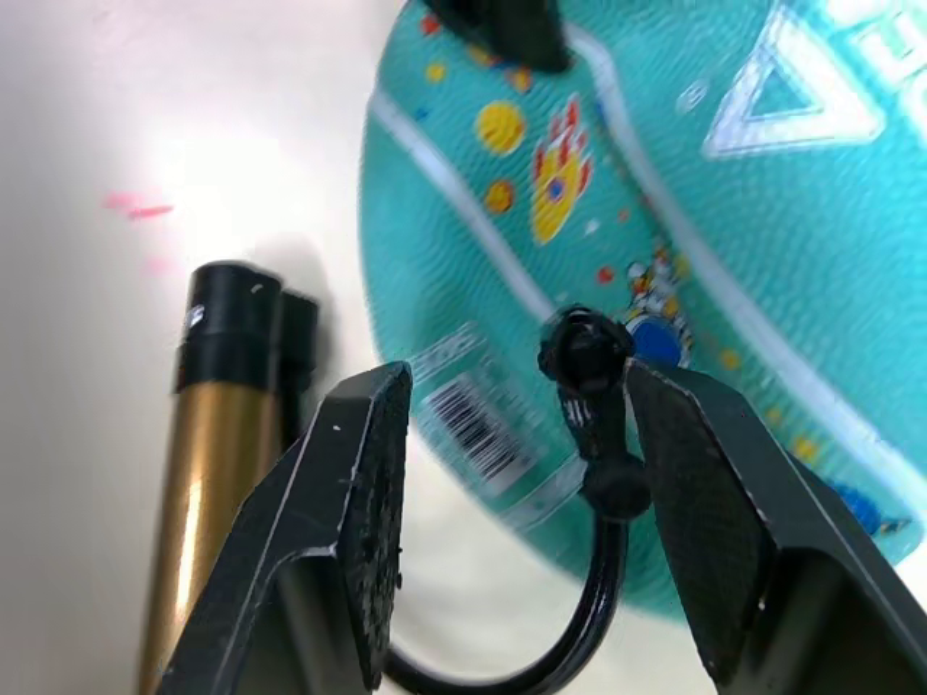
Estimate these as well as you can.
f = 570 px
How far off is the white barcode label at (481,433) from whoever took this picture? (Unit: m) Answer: That's 0.152 m.
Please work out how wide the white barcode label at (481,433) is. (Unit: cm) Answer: Maybe 1.3 cm.
